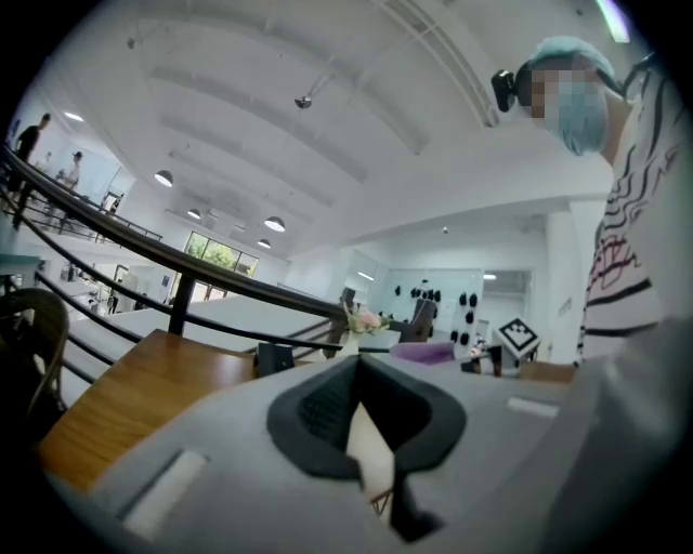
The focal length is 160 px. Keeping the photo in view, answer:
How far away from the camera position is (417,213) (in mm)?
2095

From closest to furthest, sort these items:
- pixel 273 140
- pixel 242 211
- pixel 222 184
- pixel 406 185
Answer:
1. pixel 406 185
2. pixel 273 140
3. pixel 222 184
4. pixel 242 211

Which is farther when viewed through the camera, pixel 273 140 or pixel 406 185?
pixel 273 140

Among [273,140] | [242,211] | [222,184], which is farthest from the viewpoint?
[242,211]

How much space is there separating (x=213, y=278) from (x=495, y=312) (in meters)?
4.934

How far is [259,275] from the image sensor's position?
578.9 cm

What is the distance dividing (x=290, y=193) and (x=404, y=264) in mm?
4023

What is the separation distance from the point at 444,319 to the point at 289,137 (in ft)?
18.239

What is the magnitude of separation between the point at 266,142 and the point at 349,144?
2.020 metres

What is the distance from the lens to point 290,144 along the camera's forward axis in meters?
3.038

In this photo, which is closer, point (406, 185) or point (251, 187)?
point (406, 185)

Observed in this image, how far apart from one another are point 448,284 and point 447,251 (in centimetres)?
84.0

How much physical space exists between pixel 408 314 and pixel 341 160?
4.257 metres

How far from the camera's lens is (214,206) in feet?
15.294

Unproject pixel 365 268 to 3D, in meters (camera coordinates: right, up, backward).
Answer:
(0.370, 0.243, -4.893)

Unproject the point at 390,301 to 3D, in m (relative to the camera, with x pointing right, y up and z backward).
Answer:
(1.137, -0.750, -4.898)

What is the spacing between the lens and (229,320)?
170.3 cm

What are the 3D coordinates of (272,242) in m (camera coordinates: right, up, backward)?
(-3.214, 1.357, -6.042)

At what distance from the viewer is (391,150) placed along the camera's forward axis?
2.793 metres

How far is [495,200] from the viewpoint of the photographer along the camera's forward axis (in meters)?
1.317

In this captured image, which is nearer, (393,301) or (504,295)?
(504,295)

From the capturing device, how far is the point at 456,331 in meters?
3.276

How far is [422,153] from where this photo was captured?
244.1 centimetres
